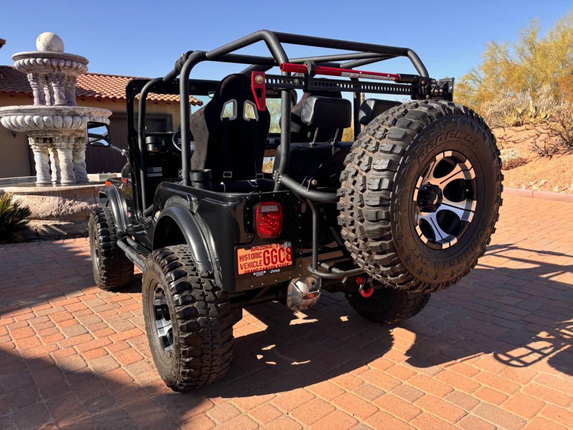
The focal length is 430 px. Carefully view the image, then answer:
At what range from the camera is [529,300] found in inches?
167

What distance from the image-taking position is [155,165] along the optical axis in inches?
166

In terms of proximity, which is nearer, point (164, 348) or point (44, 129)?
point (164, 348)

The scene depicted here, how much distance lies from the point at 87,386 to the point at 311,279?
168cm

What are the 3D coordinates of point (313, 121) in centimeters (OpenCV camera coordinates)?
(16, -54, 250)

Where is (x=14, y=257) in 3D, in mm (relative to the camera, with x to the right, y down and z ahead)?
(-4006, 623, 6316)

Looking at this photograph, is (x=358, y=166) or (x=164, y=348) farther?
(x=164, y=348)

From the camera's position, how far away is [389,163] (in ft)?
6.64

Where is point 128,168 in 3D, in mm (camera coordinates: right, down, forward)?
(-1589, -469, 4316)

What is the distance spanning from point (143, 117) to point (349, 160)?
8.37 feet

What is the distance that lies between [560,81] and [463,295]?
20.0 metres

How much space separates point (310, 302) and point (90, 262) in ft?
14.3

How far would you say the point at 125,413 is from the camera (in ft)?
8.48

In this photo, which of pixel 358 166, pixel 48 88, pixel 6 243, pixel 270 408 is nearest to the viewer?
pixel 358 166

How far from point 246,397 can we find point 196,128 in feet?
5.92

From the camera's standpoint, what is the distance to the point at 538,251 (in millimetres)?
5977

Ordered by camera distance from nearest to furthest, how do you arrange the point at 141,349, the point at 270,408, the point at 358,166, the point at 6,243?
the point at 358,166 → the point at 270,408 → the point at 141,349 → the point at 6,243

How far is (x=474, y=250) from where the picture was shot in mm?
2445

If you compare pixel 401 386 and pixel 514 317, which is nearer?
pixel 401 386

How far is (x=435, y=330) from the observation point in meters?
3.65

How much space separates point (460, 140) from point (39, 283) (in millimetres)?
4921

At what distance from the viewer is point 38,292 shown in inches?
187

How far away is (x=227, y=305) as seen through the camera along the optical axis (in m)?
2.61
